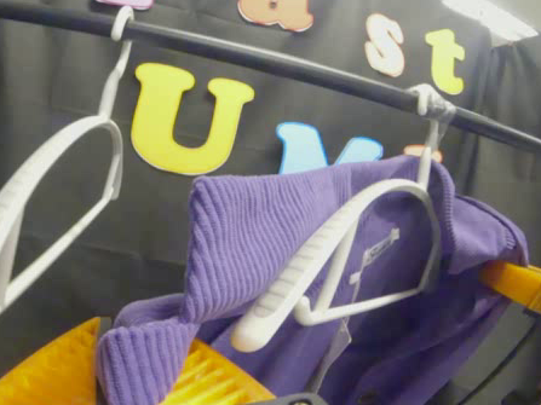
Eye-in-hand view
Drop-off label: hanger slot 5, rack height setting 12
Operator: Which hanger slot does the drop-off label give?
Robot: Slot 5.
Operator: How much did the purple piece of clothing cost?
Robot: I can't tell its cost from a photo.
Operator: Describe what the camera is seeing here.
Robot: A purple knitted garment and white plastic hangers are by a dark rail, with orange gripper fingers near the clothing. Behind them is a black backdrop decorated with colourful cut-out letters.
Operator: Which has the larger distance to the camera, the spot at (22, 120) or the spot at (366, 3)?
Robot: the spot at (366, 3)
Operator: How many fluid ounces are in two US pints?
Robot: There are 32 US fluid ounces in two US pints.
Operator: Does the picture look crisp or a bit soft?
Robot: A bit soft.
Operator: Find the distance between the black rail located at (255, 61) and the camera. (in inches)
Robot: 13.1 inches
